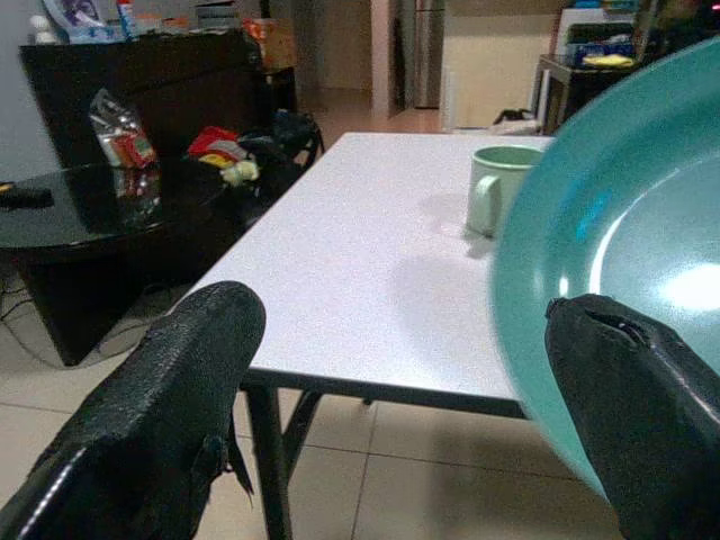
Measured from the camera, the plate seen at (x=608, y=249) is 206 millimeters away.
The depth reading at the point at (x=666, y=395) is 64 millimeters.
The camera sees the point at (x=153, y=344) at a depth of 70 millimeters.
